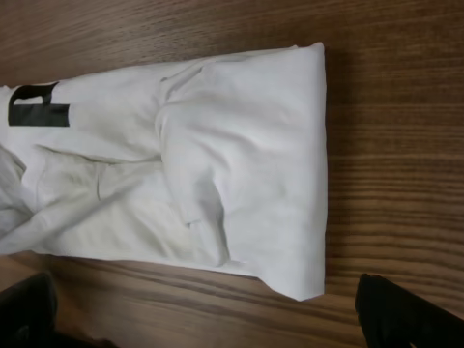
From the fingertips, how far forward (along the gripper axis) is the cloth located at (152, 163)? Close to 6.6 inches.
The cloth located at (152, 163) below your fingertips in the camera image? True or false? False.
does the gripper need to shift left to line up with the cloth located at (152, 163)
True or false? true
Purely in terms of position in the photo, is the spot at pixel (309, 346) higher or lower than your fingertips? The spot at pixel (309, 346) is lower in the photo.
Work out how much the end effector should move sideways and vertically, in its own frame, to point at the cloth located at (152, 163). Shift 2.0 inches to the left and 1.2 inches down.
